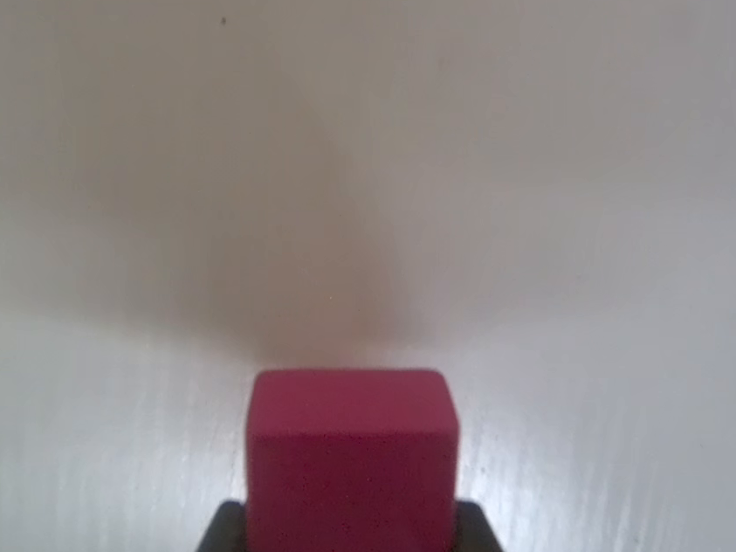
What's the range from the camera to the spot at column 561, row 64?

Around 10.4 cm.

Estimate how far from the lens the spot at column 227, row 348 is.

Around 11.8 cm.

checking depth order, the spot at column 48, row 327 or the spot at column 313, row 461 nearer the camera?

The spot at column 313, row 461.

